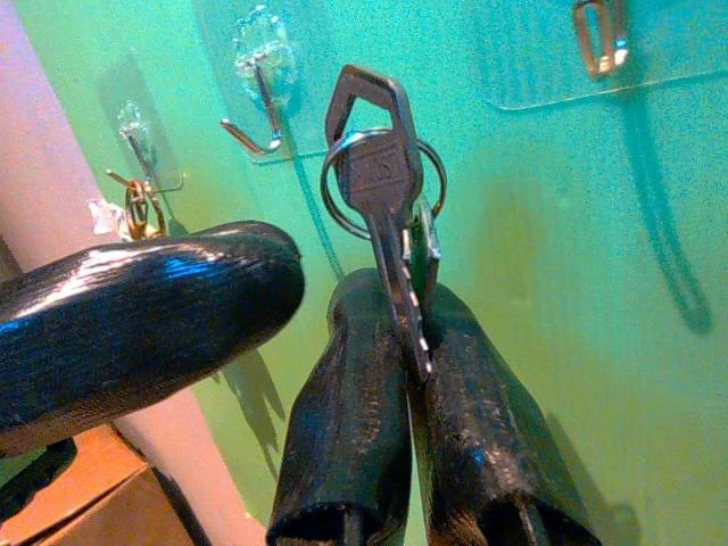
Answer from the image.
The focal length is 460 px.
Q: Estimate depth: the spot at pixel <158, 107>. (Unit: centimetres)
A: The depth is 18.7 centimetres.
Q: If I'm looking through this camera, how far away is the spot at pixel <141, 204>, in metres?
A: The camera is 0.220 metres from the spot at pixel <141, 204>.
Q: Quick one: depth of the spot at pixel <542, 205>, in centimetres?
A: 10.0 centimetres.
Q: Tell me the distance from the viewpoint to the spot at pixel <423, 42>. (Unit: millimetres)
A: Estimated at 104 millimetres.
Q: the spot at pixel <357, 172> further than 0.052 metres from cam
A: yes
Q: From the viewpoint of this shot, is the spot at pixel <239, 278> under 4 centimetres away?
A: no
